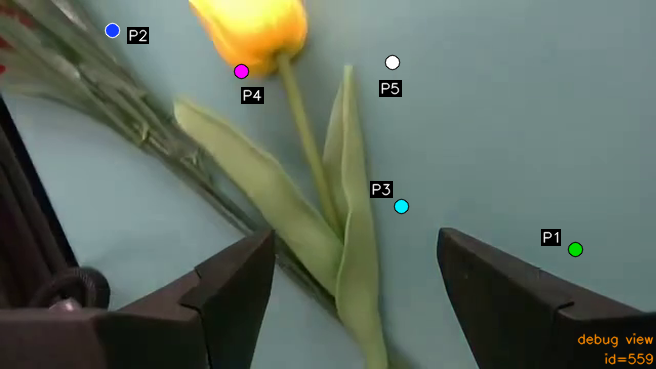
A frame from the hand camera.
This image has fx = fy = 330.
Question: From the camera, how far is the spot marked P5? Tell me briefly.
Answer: 11.8cm, roughly.

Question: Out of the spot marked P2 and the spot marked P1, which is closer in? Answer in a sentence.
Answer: The spot marked P1 is in front.

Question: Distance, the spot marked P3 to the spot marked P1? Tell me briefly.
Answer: About 5.7cm, straight-line.

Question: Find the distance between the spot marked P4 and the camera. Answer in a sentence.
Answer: It's about 11.7cm away.

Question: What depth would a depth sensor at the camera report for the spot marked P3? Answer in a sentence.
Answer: The depth is 12.1cm.

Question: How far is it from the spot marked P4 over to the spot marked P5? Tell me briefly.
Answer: About 5.3cm, straight-line.

